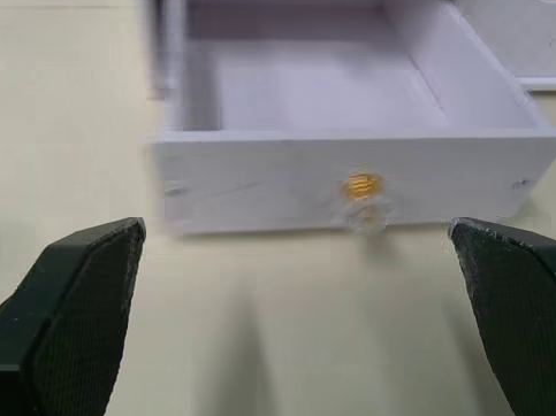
**Now find how far the spot at (215, 178) is from the spot at (302, 106).
1. 4.8 cm 2. 18.9 cm 3. 9.5 cm 4. 2.4 cm**
3

**I'm wondering how far the spot at (203, 245) is from the spot at (541, 128).
1. 6.1 cm 2. 13.3 cm**
2

**What's the camera depth reading for the spot at (541, 128)?
1. 16.8 cm 2. 25.2 cm 3. 11.1 cm 4. 38.0 cm**
1

**i need the depth for the spot at (215, 178)
1. 4.5 cm 2. 15.6 cm 3. 8.4 cm 4. 28.8 cm**
2

**I want to know how far the spot at (349, 301) is from the spot at (492, 235).
1. 5.2 cm 2. 20.8 cm 3. 8.2 cm 4. 13.1 cm**
3

**Distance of the spot at (461, 45) from the lens?
1. 21.9 cm 2. 188.4 cm 3. 44.9 cm 4. 92.0 cm**
1

